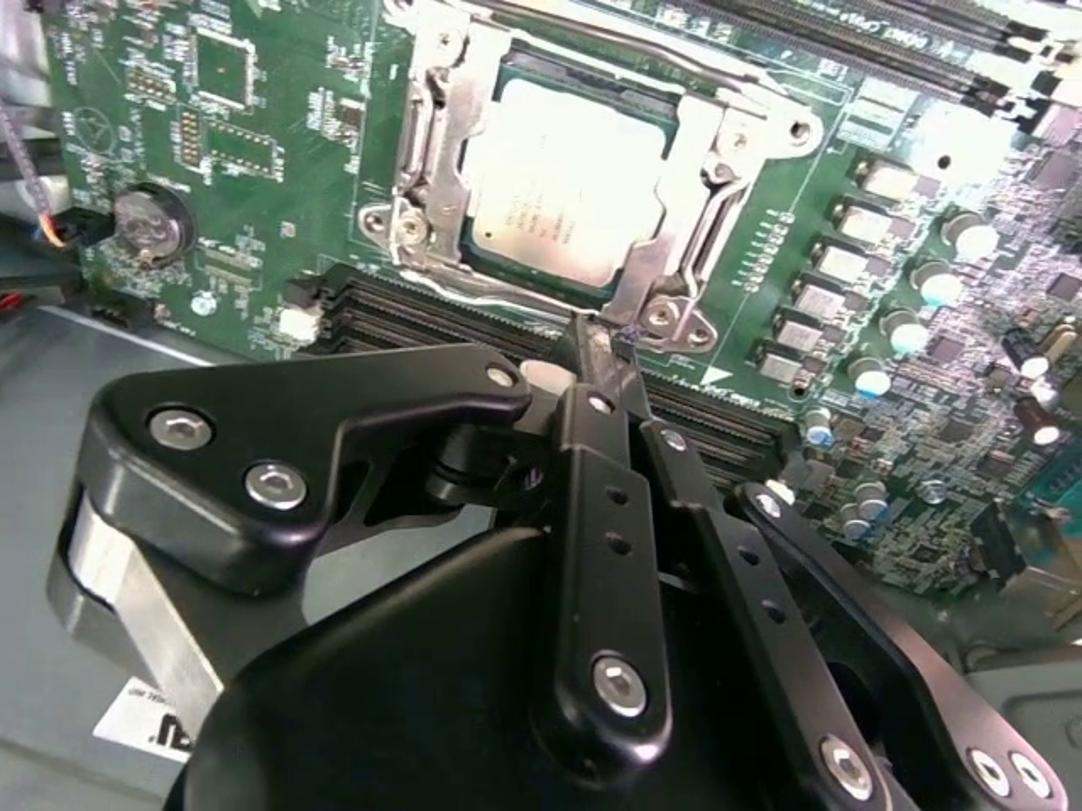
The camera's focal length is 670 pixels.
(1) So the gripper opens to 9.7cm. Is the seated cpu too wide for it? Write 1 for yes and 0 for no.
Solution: 0
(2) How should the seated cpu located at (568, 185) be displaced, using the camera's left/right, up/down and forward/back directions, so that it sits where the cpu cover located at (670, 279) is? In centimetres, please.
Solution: 2.6 to the right, 2.1 down, 1.1 forward
